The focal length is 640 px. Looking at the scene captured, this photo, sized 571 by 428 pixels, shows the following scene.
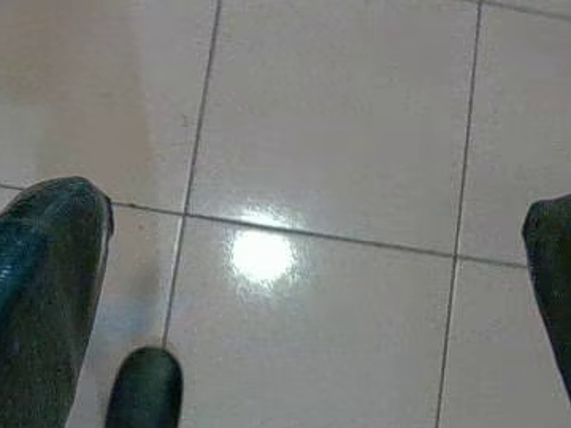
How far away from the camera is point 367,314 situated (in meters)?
0.719

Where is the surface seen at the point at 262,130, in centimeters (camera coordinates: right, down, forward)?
(-2.6, -9.3, 71.5)

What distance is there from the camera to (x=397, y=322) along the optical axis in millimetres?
725

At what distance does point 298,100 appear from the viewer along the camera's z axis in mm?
726

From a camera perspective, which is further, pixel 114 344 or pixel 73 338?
pixel 114 344

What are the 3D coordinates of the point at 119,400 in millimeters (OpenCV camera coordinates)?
(-166, 186, 649)

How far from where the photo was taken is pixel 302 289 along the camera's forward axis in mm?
708

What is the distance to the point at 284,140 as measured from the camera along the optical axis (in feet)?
2.358

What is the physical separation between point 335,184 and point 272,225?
8.6 cm

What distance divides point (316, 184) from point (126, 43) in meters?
0.260

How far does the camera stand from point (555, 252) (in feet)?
0.307

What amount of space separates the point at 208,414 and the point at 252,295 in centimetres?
13.0

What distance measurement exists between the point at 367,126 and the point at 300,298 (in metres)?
0.208

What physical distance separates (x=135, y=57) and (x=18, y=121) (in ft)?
0.465

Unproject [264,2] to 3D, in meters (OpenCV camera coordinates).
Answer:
(-0.025, -0.241, 0.726)

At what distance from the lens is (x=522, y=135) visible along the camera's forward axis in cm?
77.8

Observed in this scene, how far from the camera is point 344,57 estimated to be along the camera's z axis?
740 millimetres

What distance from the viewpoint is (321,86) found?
732mm

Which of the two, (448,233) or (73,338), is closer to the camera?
(73,338)

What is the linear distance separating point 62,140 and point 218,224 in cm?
18.8

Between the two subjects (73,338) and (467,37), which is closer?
(73,338)
